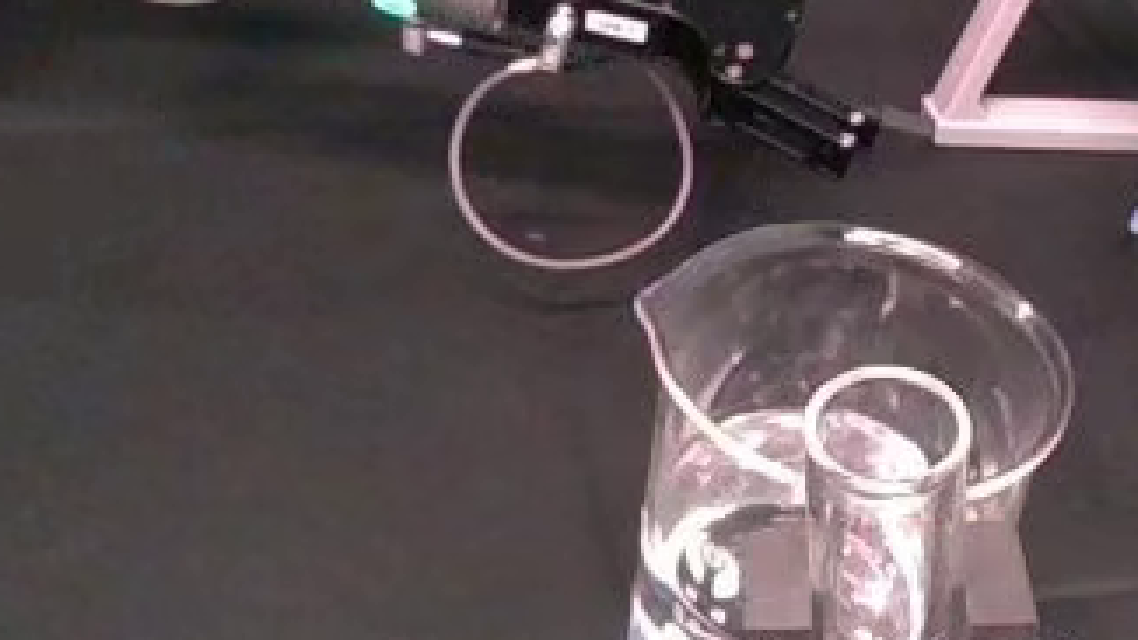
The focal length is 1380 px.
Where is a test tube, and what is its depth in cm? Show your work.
Position in the image: (887, 424)
Edges: (814, 606), (957, 606)
Apparent span = 957 - 814 = 143 px
Real span ≈ 1.5 cm
Depth = focal length * real span / apparent span = 1380 * 1.5 / 143 = 14.5 cm
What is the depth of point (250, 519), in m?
0.392
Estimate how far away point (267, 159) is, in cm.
54.0
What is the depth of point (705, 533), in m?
0.292
